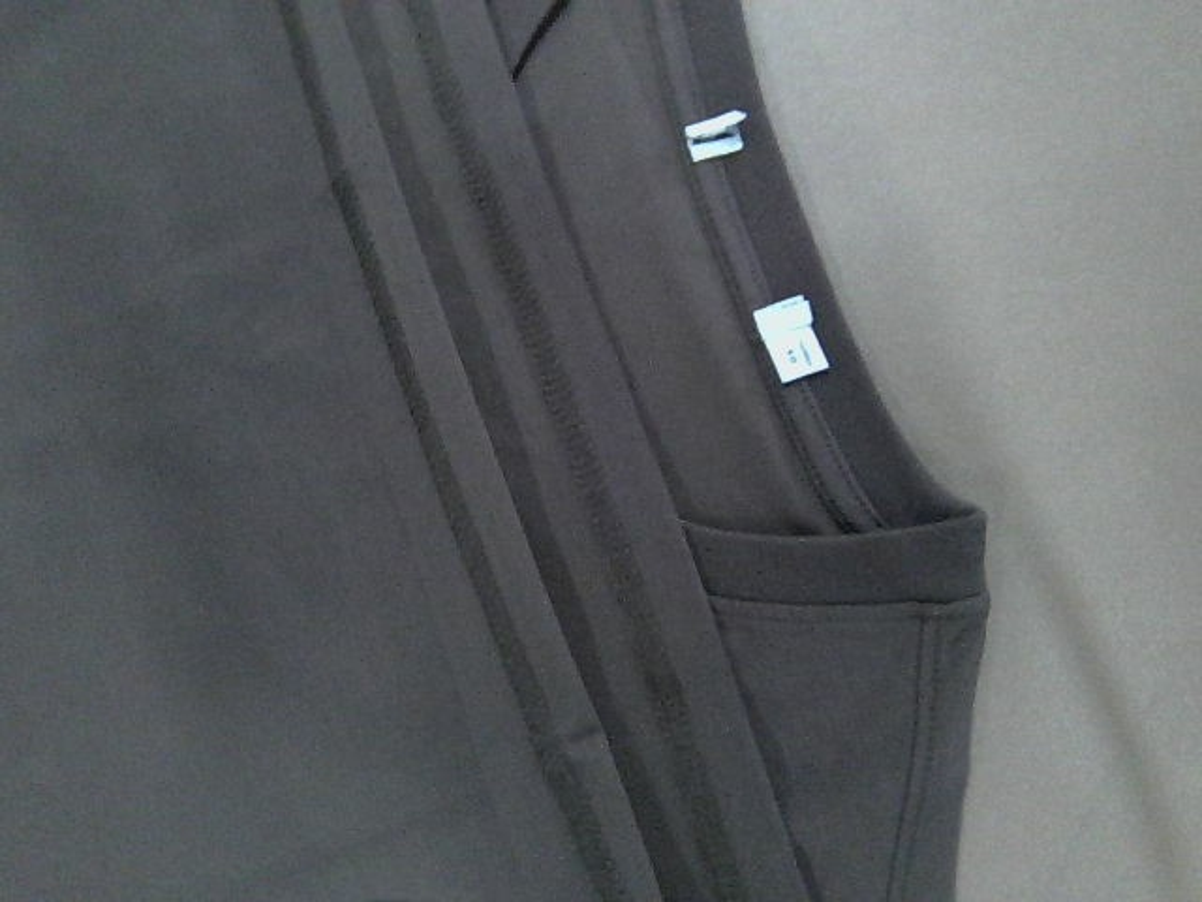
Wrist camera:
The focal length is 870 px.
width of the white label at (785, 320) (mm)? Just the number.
12
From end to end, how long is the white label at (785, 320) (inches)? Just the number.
0.8
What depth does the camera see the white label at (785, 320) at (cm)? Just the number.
20.9
